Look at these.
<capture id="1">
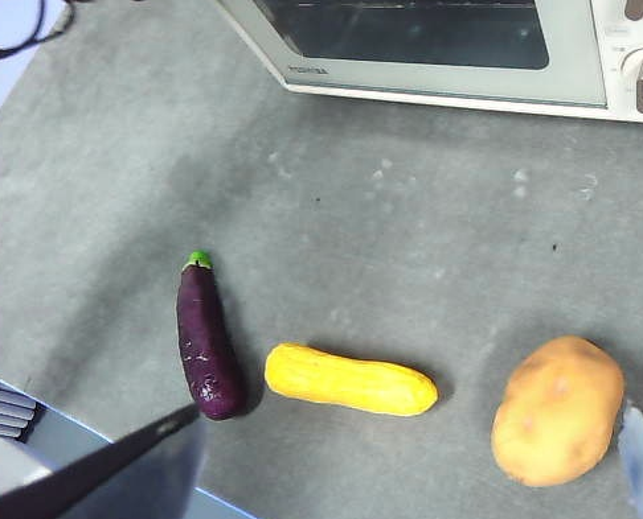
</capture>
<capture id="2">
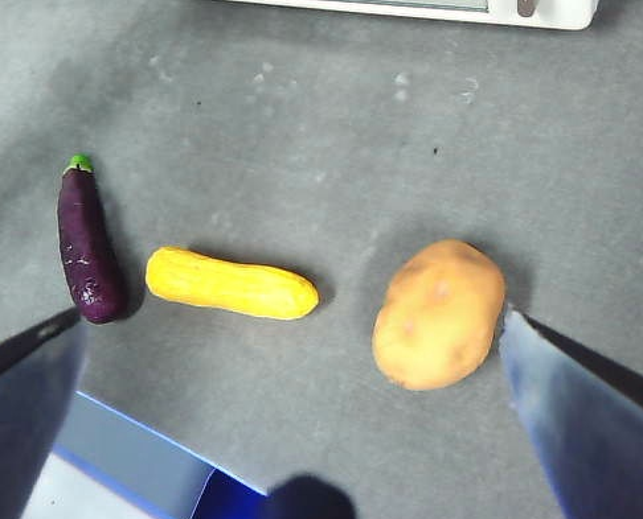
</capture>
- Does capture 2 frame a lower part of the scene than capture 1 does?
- Yes.
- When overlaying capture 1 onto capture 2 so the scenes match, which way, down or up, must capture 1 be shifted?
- Up.
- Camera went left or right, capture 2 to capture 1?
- Left.
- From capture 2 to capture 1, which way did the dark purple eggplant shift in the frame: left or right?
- Right.
